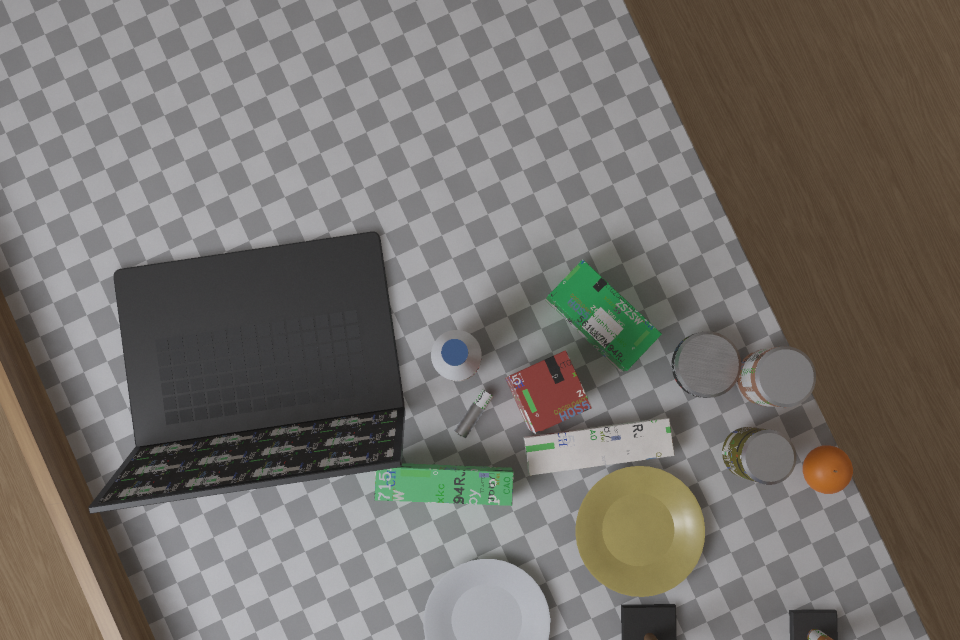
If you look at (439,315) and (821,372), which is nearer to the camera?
(439,315)

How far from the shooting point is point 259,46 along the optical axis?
1.57 meters

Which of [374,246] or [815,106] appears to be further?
[815,106]

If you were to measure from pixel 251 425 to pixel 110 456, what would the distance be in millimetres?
189

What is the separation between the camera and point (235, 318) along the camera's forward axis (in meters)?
1.53

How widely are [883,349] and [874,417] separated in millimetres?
128

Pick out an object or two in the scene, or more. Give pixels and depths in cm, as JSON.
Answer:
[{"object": "box", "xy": [598, 446], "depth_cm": 149.8}, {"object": "laptop", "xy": [257, 371], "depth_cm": 152.8}]

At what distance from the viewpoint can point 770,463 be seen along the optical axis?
1413 mm

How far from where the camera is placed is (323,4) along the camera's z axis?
1.57 m

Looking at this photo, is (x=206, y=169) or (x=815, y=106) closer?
(x=206, y=169)

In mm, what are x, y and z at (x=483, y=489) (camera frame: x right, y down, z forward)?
(4, 207, 1444)

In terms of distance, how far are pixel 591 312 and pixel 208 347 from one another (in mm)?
495

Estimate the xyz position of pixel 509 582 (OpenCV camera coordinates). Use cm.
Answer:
(3.8, 33.6, 151.5)

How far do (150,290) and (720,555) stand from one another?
0.81 meters

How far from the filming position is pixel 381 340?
153.2cm

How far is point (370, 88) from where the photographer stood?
5.133 ft

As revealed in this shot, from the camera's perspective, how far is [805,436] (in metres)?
1.54

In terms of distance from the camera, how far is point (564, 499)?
5.023ft
